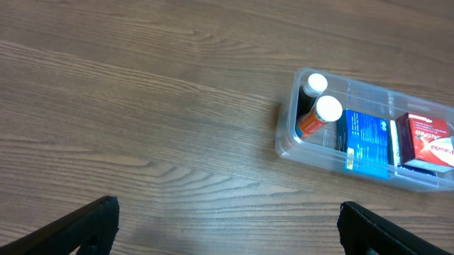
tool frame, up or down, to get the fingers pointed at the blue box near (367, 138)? down
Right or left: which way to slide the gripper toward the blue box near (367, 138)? right
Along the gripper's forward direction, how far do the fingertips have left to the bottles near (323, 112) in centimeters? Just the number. 19.6
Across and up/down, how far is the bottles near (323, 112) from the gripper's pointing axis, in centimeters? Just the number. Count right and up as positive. (11.9, -3.7)
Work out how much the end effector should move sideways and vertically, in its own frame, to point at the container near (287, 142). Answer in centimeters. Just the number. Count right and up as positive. (8.9, -9.7)
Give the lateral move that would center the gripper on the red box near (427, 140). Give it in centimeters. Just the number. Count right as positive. 32.8
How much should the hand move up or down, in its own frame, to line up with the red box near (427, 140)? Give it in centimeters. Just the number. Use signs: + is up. -11.1
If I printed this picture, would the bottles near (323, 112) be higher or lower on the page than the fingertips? higher
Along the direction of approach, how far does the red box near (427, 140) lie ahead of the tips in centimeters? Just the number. 25.8
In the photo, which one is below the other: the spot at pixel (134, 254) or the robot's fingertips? the spot at pixel (134, 254)
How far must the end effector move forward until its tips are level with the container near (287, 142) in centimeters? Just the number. 22.8
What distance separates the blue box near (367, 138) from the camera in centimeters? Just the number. 40.4
